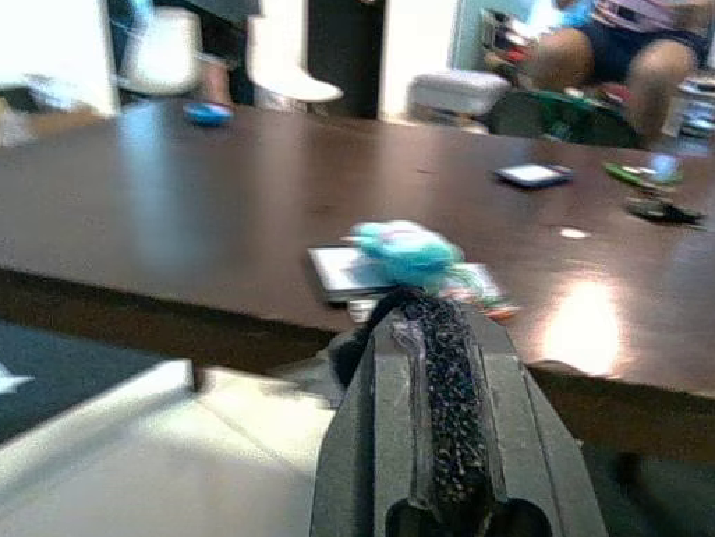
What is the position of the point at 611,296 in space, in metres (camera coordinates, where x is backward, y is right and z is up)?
(-0.463, 0.211, -0.023)

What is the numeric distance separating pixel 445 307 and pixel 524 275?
0.41 meters

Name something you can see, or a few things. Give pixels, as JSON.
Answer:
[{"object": "seated person", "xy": [630, 23]}]

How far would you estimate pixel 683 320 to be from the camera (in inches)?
17.10

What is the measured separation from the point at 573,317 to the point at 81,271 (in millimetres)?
387

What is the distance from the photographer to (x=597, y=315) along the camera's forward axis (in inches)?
17.02

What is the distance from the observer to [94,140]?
87.1 cm

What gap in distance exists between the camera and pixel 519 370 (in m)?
0.08

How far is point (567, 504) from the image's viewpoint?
0.07 meters

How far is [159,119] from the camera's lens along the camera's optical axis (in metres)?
0.98

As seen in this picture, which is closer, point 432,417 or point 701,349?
point 432,417

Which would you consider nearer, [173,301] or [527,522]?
[527,522]

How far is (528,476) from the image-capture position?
0.228 ft

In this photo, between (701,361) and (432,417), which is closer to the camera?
(432,417)

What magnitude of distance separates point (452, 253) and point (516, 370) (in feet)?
1.21

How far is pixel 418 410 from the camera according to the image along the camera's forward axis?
7.6 centimetres

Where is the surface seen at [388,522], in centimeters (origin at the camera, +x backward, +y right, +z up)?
(-6.5, 0.4, -2.9)

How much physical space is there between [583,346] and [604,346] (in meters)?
0.02
